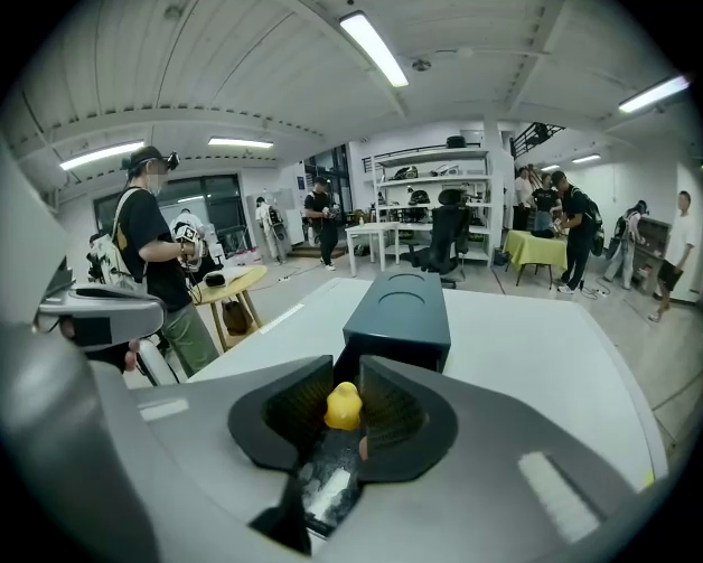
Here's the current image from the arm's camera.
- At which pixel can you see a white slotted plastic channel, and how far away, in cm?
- This image doesn't seem to have a white slotted plastic channel in it.
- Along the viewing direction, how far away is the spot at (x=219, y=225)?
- 367 cm
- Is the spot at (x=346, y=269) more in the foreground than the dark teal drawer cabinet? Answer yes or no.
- no
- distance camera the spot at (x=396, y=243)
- 284 cm
